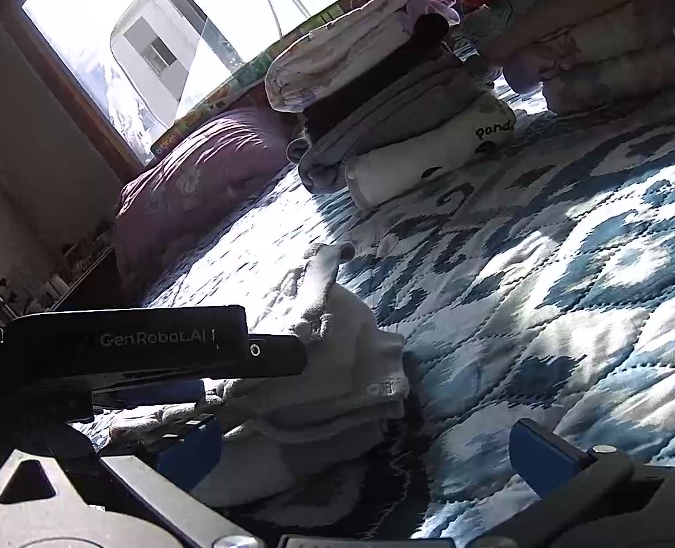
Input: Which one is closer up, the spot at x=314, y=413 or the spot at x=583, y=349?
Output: The spot at x=583, y=349.
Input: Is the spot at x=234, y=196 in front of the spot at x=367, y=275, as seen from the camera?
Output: No.
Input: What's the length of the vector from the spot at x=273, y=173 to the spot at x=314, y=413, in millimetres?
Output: 1237 mm.
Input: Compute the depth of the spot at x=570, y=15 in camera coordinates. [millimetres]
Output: 330 mm.
